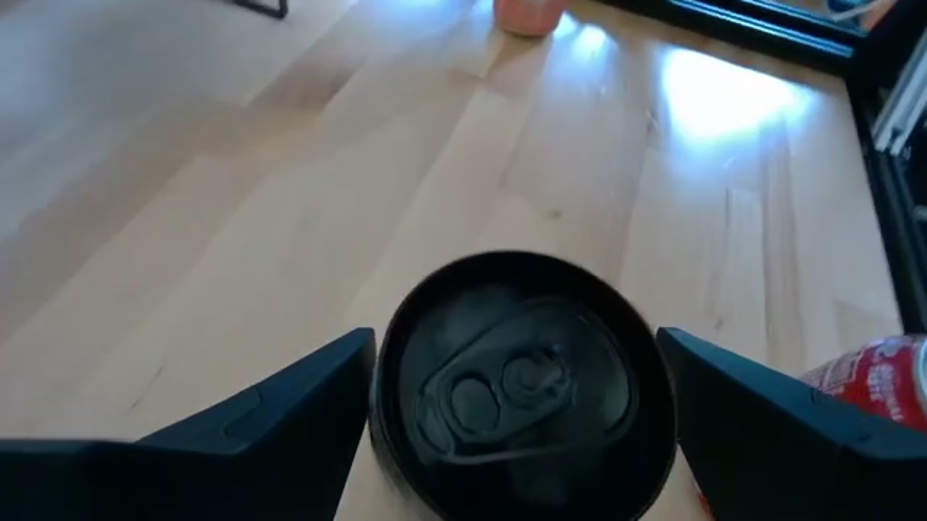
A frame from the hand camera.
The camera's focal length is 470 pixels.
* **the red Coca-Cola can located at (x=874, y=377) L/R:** right
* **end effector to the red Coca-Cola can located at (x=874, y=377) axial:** 0.03 meters
